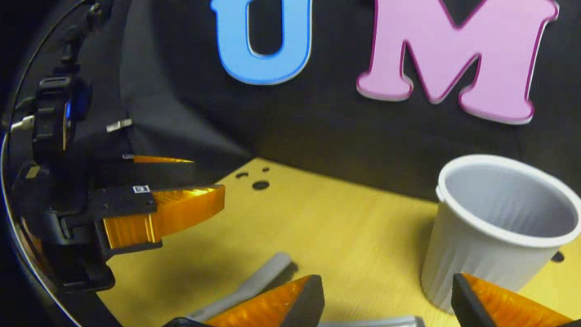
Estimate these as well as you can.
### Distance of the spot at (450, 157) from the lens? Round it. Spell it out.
Seventeen inches.

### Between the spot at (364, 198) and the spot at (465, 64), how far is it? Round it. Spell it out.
Sixteen inches.

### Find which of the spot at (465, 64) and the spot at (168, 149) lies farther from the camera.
The spot at (168, 149).

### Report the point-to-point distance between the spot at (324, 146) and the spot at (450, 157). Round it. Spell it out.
Twelve inches.

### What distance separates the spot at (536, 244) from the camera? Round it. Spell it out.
Six inches.

